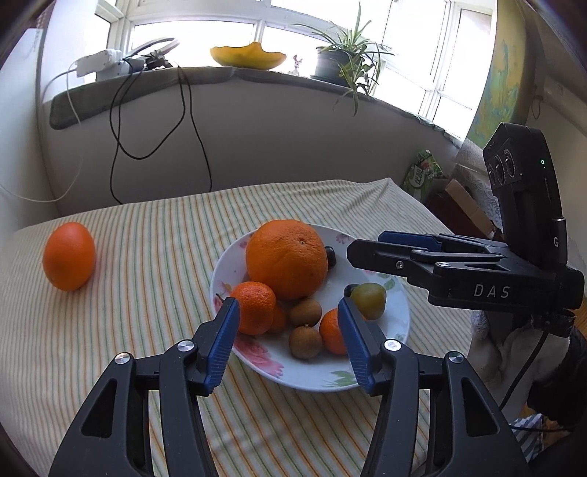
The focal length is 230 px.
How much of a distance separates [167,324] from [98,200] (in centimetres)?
43.0

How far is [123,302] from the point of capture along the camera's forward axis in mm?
166

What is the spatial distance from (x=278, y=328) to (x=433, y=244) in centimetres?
14.4

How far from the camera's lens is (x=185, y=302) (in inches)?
7.30

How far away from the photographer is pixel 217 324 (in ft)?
0.306

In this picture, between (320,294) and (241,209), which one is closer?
(320,294)

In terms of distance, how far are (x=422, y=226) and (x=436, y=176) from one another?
0.515 metres

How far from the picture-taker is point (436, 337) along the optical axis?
0.647 feet

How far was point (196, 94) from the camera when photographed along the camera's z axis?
352 millimetres

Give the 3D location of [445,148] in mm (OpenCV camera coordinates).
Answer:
(726, -443, 794)

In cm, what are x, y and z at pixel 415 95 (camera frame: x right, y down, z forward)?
(107.4, -126.6, 138.3)

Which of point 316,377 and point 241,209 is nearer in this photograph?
point 316,377

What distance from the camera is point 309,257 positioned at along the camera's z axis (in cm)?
17.5

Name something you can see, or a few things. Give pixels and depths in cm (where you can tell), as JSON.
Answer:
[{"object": "lone orange", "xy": [68, 255]}, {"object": "striped tablecloth", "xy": [154, 235], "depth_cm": 23.6}, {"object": "yellow bowl", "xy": [247, 55], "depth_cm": 33.7}, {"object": "white floral plate", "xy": [399, 312], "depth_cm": 18.2}, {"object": "green plum", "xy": [368, 300], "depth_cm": 17.0}, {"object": "potted plant", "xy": [335, 62], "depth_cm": 41.3}]

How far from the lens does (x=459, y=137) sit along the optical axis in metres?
1.431

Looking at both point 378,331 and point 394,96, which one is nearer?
point 378,331

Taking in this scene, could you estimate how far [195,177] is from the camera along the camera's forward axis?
48.0 centimetres

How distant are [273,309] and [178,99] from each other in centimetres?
43.2
